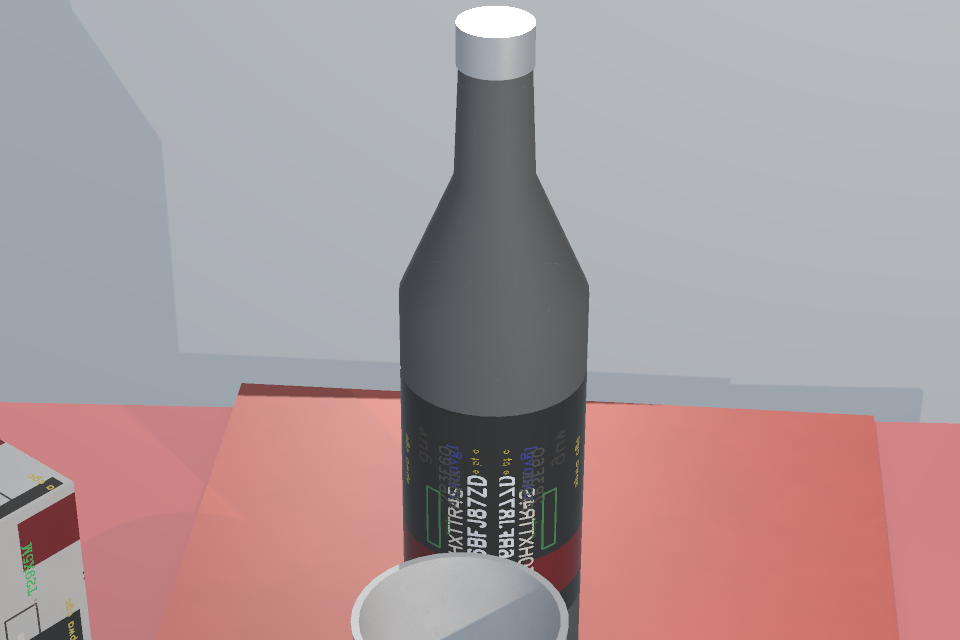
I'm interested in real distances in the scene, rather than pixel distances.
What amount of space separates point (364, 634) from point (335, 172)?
21.64 inches

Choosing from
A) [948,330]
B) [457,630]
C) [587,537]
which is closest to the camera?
[457,630]

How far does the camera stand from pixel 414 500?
0.912m

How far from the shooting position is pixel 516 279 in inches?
33.38

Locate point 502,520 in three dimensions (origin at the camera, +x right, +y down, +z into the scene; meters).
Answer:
(0.009, 0.081, 0.895)

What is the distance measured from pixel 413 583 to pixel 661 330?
56.1cm

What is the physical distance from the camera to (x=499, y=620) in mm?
869

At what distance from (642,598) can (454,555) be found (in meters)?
0.175

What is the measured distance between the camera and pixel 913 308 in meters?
1.380

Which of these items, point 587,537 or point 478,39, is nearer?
point 478,39

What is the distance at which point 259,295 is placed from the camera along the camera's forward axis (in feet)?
4.569

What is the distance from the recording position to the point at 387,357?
141.3 centimetres

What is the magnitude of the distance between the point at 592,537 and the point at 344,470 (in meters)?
0.132

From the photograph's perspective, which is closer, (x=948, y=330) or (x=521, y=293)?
(x=521, y=293)

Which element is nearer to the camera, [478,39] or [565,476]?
[478,39]

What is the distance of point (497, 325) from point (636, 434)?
11.46 inches

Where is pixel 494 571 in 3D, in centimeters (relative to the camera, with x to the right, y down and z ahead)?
(0.6, 9.8, 86.1)

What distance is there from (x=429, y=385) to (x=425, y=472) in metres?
0.043

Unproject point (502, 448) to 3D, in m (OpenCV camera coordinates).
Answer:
(0.009, 0.051, 0.876)

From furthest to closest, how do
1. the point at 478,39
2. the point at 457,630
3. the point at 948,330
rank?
the point at 948,330 > the point at 457,630 > the point at 478,39

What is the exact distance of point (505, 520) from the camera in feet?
2.936

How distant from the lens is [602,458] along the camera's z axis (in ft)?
3.632

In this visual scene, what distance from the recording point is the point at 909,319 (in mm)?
1384
